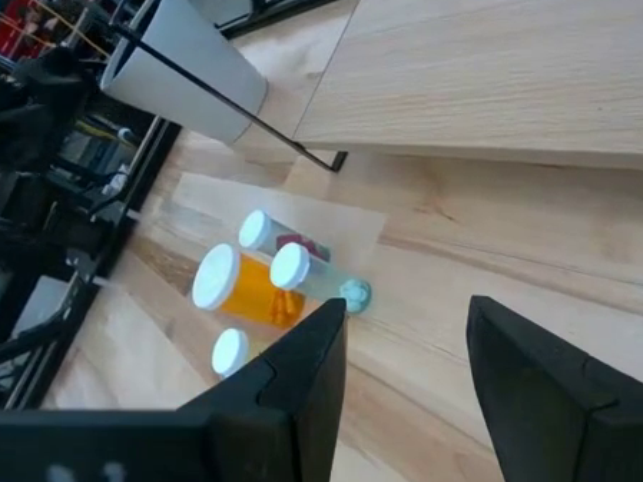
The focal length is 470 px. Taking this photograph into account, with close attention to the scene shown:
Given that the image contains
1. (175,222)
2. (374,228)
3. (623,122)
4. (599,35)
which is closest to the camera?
(623,122)

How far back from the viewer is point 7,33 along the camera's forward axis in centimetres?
430.8

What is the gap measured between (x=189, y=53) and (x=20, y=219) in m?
0.337

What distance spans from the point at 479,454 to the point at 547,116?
0.150 m

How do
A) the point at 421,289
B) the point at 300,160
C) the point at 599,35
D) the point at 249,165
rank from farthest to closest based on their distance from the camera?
the point at 249,165
the point at 300,160
the point at 421,289
the point at 599,35

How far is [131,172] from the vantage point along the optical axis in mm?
744

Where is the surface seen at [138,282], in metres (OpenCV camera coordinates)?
(-0.226, 0.051, 0.600)

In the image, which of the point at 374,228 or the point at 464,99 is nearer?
the point at 464,99

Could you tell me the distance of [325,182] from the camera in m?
0.378

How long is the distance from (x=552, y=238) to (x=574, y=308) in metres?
0.037

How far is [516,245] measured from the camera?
22.6cm

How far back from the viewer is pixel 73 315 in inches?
27.46

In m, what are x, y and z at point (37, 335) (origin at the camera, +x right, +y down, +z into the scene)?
(-0.390, 0.131, 0.678)

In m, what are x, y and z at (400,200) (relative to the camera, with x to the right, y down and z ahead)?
(0.052, -0.026, 0.304)

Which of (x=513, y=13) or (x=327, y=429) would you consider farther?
(x=513, y=13)

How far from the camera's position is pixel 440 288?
25.1 centimetres

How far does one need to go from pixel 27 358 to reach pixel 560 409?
2.676 ft

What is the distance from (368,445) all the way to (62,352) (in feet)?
1.957

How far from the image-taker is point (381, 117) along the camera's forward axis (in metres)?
0.276

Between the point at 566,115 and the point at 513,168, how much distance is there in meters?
0.064

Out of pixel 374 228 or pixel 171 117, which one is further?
pixel 171 117

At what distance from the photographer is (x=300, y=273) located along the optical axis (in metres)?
0.255

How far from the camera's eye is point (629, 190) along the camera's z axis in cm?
19.3
